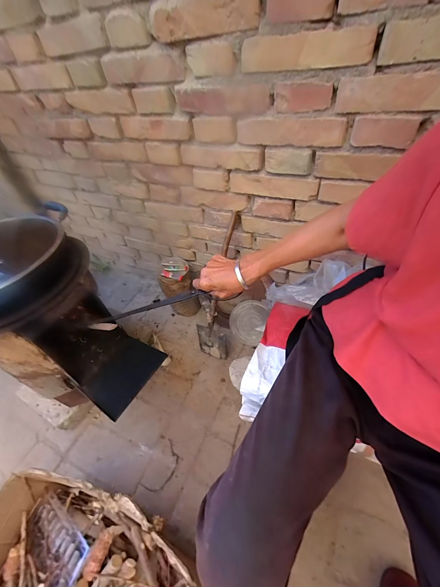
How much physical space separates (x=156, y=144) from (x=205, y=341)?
631mm

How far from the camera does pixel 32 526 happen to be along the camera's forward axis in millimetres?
573

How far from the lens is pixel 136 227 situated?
995 millimetres

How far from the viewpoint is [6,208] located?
4.473 ft

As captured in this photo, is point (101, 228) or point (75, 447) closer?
point (75, 447)

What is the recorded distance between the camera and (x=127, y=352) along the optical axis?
64.4 centimetres

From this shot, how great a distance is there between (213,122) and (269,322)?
506 mm

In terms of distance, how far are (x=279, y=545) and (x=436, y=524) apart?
0.637 feet

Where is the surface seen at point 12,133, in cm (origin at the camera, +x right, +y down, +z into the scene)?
(-74.5, -57.4, 90.2)

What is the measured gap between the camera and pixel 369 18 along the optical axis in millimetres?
382

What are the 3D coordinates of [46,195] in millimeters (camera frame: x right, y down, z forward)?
(-737, -418, 1069)

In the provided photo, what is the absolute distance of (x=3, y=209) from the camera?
1.380 m

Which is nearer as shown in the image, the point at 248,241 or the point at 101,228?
the point at 248,241

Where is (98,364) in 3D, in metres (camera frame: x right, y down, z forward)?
(-0.313, 0.185, 0.650)

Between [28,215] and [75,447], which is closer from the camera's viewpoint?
[75,447]

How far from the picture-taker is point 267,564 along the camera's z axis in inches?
9.90

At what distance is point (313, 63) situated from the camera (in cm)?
43.9

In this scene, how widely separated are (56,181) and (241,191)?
0.783m

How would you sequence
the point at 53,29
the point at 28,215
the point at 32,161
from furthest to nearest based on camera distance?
the point at 28,215 > the point at 32,161 > the point at 53,29

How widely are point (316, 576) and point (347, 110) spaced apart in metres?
0.954

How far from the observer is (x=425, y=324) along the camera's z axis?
0.785 ft

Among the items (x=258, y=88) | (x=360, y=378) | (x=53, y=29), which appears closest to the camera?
(x=360, y=378)

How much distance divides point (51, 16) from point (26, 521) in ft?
3.730
